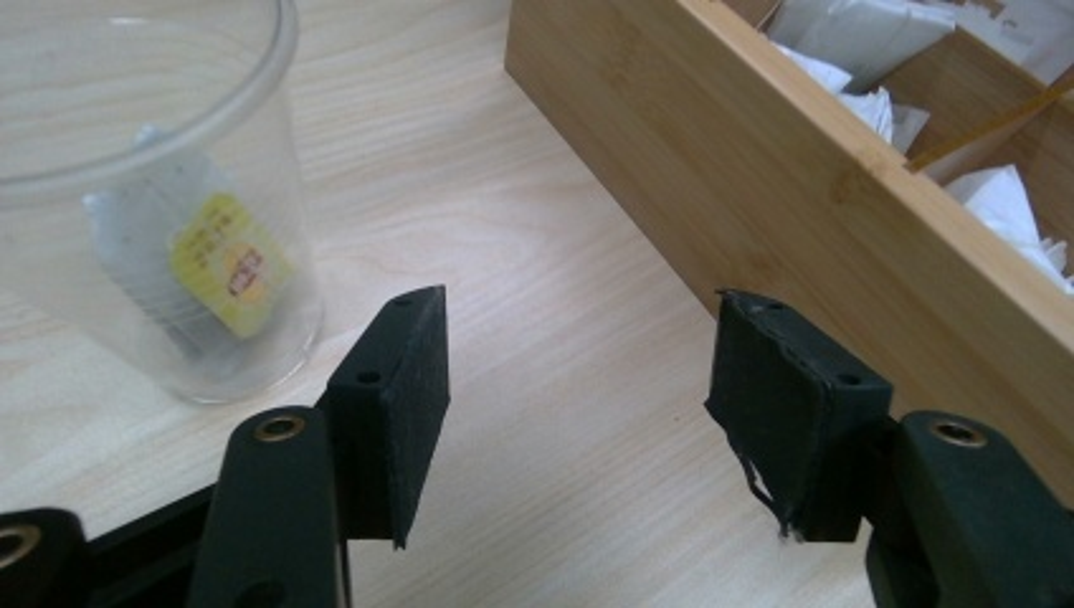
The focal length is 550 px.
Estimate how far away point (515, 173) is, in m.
0.21
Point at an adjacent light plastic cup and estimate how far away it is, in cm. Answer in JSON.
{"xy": [155, 247], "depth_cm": 8.6}
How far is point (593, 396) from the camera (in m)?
0.17
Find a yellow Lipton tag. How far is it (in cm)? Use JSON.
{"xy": [234, 269], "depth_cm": 10.2}
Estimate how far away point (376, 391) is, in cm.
7.0
